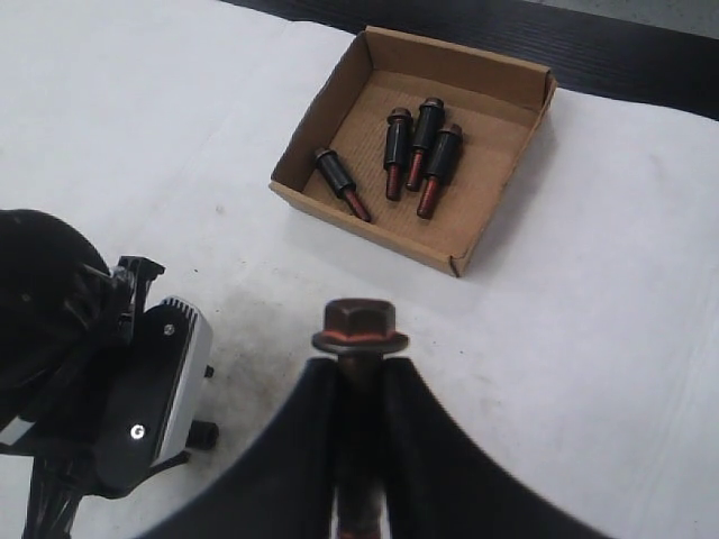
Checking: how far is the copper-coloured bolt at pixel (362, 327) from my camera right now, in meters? I'd say 0.109 m.
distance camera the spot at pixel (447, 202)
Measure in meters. That's 0.405 m.
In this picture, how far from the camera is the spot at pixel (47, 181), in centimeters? Depth: 53.1 cm.
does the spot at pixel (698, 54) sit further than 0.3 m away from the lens Yes.
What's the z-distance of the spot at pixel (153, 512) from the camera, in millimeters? Roughly 380 mm.
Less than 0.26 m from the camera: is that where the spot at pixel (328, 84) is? No.
